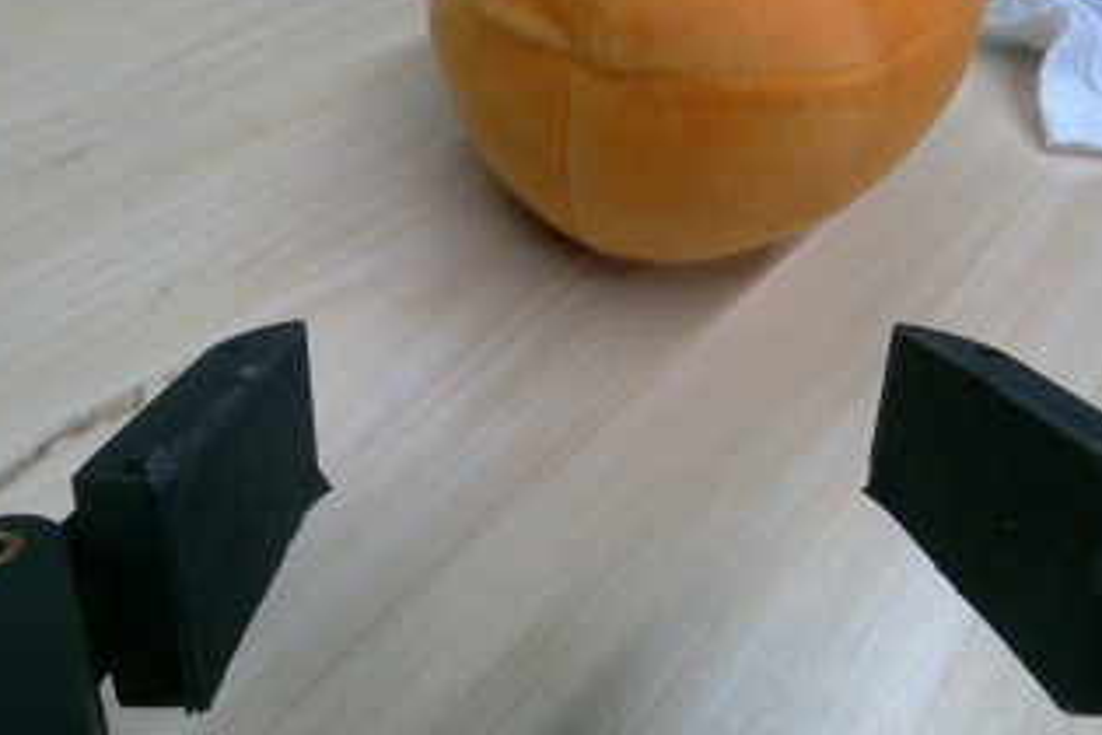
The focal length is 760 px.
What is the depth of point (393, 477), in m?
0.162
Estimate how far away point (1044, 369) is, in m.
0.198
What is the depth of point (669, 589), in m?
0.153
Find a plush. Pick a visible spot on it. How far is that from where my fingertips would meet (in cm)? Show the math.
Where the fingertips would meet: pixel (592, 365), depth ≈ 11.4 cm
Plush: pixel (697, 54), depth ≈ 13.0 cm
Ahead = object depth − fingertip depth = 13.0 − 11.4 = 1.6 cm
Right of the fingertips ≈ 1.9 cm
Down from the fingertips ≈ -5.2 cm
Straight-line distance = √(ahead² + right² + down²) = √(1.6² + 1.9² + (-5.2)²) = 5.8 cm
